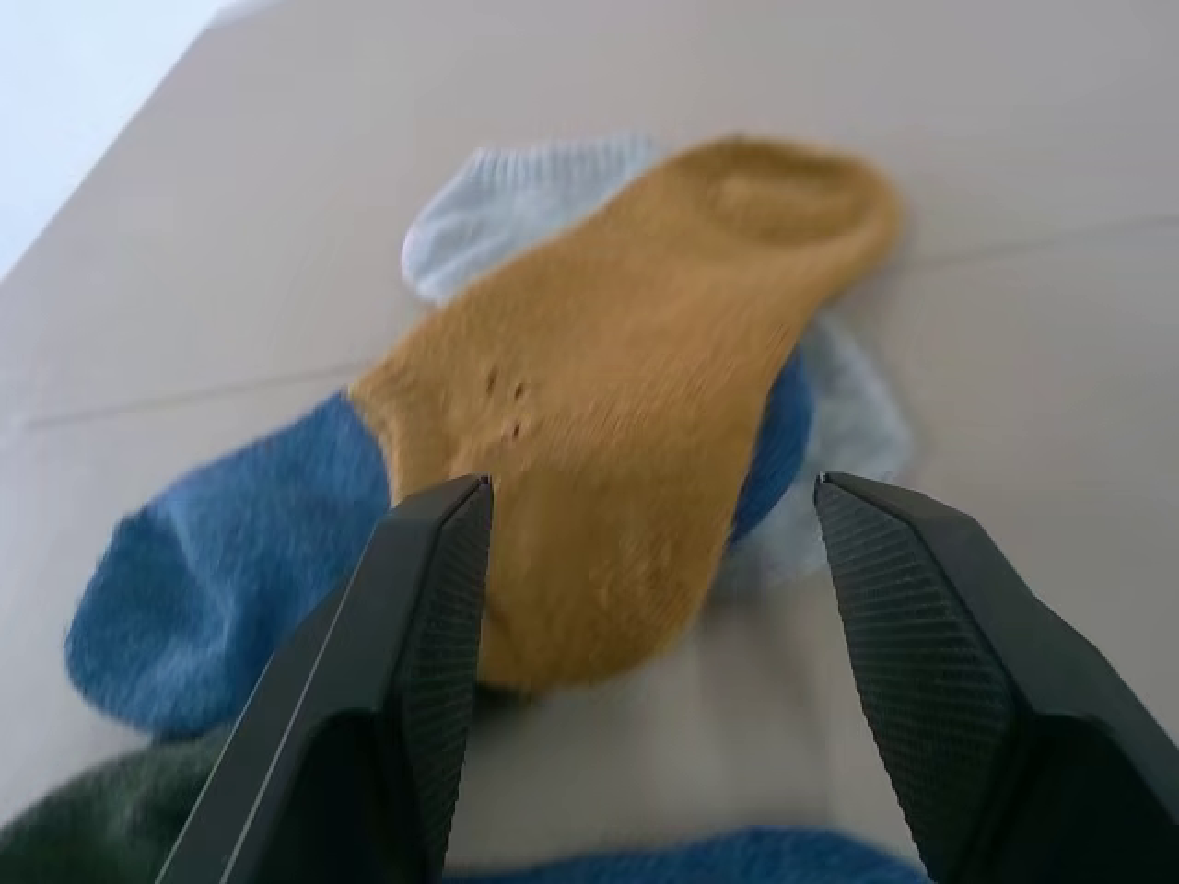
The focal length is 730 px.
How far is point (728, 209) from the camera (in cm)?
19.3
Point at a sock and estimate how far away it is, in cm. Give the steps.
Pixel: (207, 579)
Edges: (106, 711), (347, 404)
Size in the image = √((347 - 106)² + (711 - 404)²) = 390 px
Actual size ≈ 7.8 cm
Distance from the camera = focal length × actual size / size in the image = 730 × 7.8 / 390 = 14.6 cm
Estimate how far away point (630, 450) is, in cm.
13.5
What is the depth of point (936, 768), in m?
0.07
